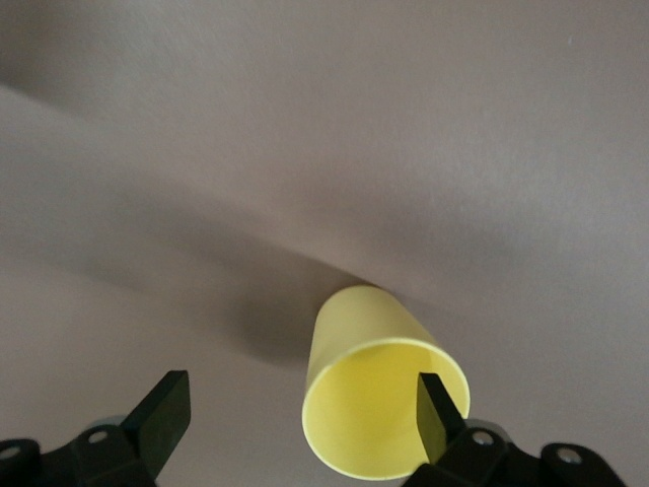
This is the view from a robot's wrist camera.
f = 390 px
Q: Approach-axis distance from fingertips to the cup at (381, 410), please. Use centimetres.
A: I'd say 4.9 centimetres.
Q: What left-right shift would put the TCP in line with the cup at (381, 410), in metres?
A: 0.040 metres right, roughly.
